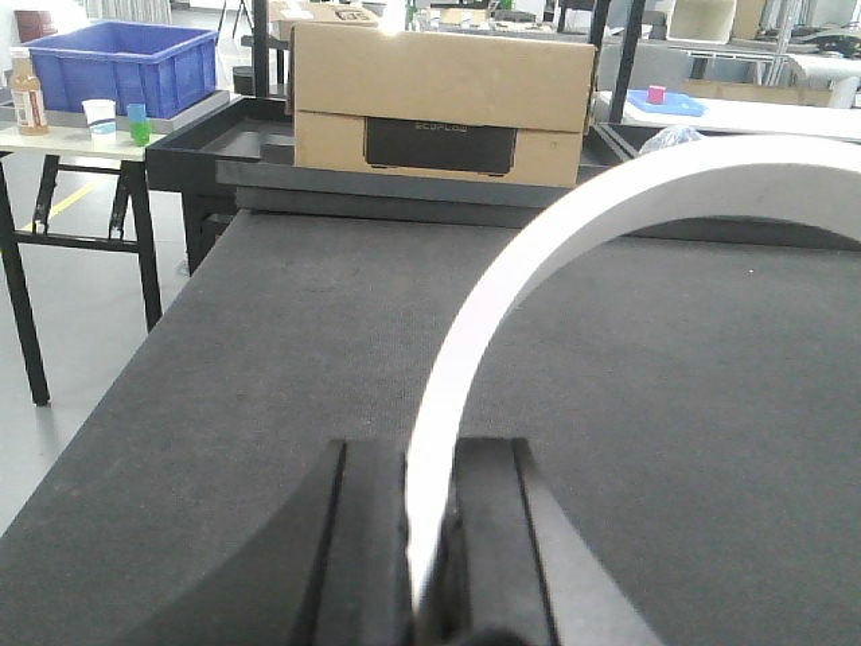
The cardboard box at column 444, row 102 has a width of 21.7 cm.
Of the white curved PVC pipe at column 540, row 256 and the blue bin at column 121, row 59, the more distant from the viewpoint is the blue bin.
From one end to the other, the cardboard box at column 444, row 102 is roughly 45.4 cm.
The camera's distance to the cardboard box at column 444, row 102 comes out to 104.5 cm.
